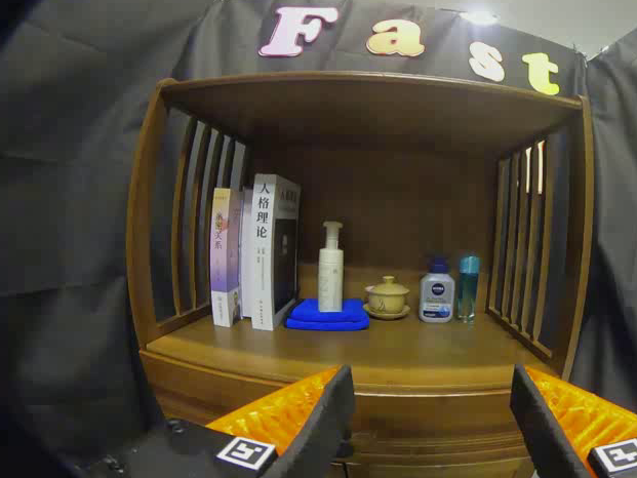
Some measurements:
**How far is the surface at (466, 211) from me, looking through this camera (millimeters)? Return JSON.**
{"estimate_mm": 629}

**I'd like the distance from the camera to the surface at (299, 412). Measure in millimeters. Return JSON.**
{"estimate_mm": 109}

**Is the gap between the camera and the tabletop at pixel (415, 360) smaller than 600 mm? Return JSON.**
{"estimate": true}

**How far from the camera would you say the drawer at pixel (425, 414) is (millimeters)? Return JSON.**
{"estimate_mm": 302}

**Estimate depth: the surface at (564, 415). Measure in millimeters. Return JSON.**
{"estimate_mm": 74}

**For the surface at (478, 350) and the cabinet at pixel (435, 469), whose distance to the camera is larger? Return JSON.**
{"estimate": "surface at (478, 350)"}

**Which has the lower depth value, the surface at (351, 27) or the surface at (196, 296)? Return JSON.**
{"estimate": "surface at (196, 296)"}

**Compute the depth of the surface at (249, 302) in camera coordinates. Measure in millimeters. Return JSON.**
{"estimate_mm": 546}

